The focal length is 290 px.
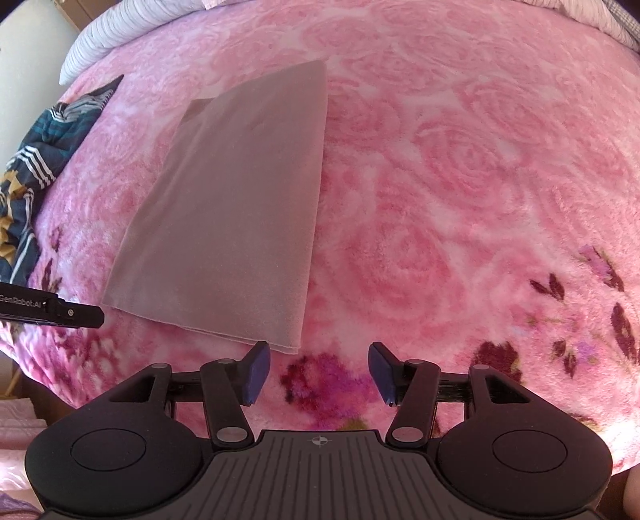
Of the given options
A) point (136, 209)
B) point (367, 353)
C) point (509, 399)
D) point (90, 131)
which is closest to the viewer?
point (509, 399)

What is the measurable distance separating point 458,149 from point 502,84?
16.4 cm

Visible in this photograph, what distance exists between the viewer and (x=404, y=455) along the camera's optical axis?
4.9 cm

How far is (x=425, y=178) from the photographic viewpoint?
0.233 m

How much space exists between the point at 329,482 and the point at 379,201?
218 mm

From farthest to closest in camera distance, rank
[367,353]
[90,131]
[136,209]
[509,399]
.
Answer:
[90,131]
[136,209]
[367,353]
[509,399]

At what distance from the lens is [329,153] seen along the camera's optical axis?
261mm

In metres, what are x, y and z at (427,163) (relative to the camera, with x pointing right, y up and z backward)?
(0.104, 0.095, -0.238)

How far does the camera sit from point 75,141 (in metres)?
0.412

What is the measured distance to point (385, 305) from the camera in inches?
7.91

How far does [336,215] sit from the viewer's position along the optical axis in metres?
0.235

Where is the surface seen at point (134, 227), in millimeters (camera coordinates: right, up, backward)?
(-188, 45, -269)

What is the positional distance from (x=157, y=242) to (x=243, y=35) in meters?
0.455

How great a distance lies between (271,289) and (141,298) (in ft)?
0.433

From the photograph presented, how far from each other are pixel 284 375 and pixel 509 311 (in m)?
0.170

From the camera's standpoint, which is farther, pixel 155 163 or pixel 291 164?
pixel 155 163

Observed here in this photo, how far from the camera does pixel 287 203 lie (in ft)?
0.701

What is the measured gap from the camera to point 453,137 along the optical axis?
24.4cm

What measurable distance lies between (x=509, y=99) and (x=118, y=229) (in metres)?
0.489

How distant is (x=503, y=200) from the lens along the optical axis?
21.0cm

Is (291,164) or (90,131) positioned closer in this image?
(291,164)

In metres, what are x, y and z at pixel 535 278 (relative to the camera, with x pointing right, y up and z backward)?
(0.174, -0.007, -0.181)

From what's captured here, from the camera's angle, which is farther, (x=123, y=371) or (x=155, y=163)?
(x=155, y=163)
